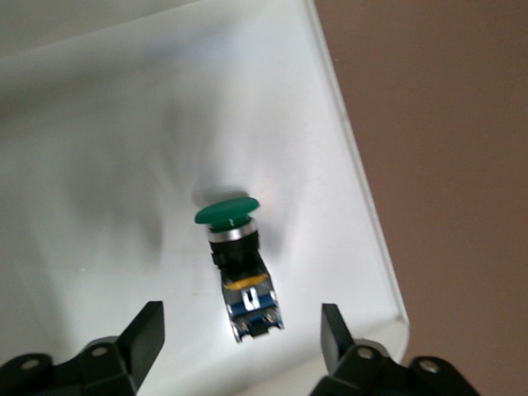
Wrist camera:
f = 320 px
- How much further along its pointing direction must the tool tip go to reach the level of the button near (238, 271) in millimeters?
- 43 mm
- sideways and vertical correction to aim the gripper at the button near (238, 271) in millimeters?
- left: 7 mm, up: 9 mm
